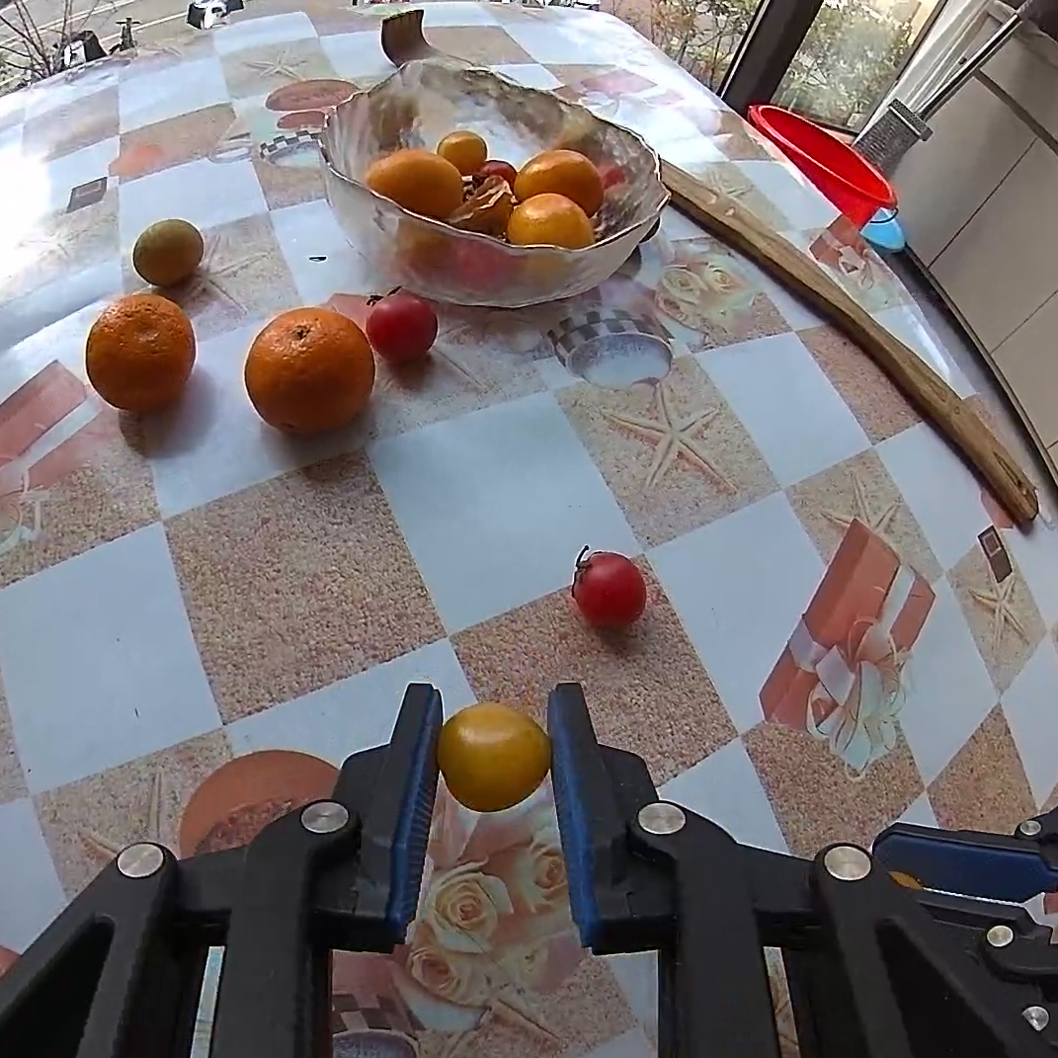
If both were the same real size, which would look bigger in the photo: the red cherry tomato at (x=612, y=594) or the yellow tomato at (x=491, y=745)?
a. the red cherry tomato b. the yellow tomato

b

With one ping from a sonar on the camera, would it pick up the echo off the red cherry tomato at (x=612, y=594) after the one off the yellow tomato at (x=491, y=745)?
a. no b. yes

b

